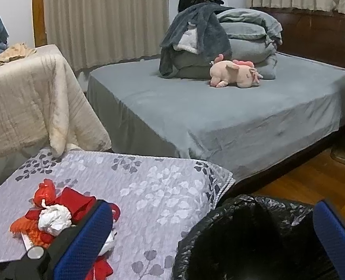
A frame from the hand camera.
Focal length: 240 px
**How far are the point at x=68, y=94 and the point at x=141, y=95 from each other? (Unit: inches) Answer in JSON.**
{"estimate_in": 22.9}

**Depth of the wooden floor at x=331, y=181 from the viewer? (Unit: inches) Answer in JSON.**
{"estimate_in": 46.0}

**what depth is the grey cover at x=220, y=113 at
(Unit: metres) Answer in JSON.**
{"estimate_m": 0.987}

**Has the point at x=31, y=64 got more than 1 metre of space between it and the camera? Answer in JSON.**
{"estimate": false}

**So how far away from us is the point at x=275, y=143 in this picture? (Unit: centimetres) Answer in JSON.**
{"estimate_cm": 110.1}

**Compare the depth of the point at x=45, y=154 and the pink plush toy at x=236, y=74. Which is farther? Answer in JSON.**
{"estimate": "pink plush toy at x=236, y=74"}

